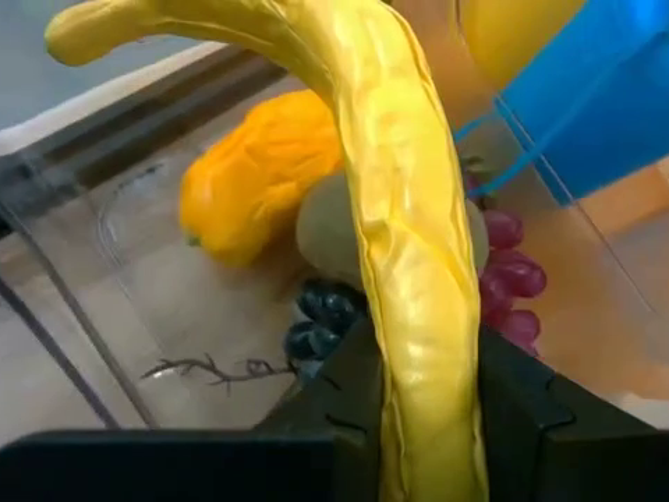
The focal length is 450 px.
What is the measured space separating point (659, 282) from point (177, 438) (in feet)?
0.67

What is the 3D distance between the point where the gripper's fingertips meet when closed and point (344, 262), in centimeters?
5.6

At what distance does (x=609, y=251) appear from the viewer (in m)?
0.19

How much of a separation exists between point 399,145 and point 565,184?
14.2 centimetres

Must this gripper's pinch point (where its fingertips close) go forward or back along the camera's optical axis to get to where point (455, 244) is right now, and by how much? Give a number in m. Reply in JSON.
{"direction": "back", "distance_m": 0.026}

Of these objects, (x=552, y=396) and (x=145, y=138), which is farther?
(x=145, y=138)

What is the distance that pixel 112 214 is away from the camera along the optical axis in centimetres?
21.2

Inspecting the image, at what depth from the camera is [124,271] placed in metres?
0.21

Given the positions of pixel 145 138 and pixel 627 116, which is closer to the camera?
pixel 627 116

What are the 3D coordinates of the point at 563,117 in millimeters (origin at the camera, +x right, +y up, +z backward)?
(94, 55, -176)

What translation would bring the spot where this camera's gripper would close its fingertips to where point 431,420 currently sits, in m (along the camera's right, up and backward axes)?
(-0.005, -0.009, 0.033)

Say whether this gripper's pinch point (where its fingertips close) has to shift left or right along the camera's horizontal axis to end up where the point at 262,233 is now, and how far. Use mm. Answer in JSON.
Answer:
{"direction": "left", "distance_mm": 51}

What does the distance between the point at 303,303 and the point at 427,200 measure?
12.1cm

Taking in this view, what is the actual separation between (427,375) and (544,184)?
0.15 metres

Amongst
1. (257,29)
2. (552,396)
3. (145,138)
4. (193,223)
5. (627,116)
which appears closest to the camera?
(552,396)

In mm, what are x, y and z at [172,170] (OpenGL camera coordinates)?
(-76, 38, -223)

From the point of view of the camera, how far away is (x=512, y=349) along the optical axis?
0.08m

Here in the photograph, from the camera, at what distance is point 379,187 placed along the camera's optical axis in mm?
84

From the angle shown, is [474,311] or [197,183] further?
[197,183]

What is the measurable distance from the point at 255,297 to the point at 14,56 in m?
0.15

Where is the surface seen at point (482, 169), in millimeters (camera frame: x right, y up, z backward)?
(67, 37, -199)

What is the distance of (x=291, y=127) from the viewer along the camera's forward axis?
193mm

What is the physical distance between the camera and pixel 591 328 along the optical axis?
201 mm

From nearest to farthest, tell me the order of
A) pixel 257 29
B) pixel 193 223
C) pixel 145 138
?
pixel 257 29, pixel 193 223, pixel 145 138

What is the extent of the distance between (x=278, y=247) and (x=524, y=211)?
0.12m

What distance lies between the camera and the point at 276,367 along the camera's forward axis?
210 mm

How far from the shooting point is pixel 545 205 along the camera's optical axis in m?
0.19
